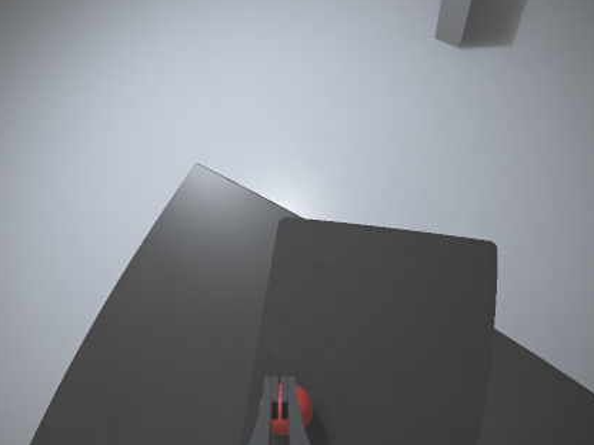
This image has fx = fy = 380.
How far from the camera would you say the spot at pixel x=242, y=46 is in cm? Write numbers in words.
one hundred forty-seven centimetres
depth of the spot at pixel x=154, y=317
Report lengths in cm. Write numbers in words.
forty-five centimetres
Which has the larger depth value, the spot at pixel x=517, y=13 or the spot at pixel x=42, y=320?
the spot at pixel x=517, y=13
